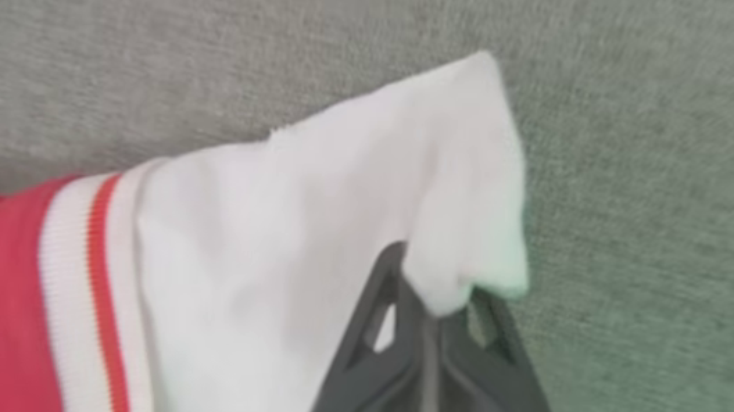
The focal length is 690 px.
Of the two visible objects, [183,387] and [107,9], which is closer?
[183,387]

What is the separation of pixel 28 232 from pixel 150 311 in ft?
0.091

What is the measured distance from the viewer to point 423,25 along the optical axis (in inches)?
5.37

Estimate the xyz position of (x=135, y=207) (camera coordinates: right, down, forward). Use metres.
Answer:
(-0.042, 0.000, 0.130)

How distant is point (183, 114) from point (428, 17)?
0.056 meters

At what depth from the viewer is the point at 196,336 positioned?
0.129 metres

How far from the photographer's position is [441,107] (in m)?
0.114

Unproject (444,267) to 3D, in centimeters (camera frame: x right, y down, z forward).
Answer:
(1.0, 0.8, 9.3)

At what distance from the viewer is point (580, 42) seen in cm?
12.9

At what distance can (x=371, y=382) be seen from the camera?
7.5 cm

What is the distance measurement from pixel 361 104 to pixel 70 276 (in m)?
0.062

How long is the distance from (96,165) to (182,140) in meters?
0.021

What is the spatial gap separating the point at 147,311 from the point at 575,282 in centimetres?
7.9

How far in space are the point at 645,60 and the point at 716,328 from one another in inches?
2.01

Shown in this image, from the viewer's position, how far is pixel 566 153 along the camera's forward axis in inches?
5.13

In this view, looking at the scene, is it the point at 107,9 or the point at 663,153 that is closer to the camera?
the point at 663,153

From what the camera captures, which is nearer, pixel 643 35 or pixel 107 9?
pixel 643 35

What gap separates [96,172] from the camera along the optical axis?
156 mm

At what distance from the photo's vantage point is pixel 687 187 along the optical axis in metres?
0.125

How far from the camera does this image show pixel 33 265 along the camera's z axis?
0.436ft

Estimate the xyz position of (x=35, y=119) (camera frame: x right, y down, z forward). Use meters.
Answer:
(-0.075, -0.020, 0.160)
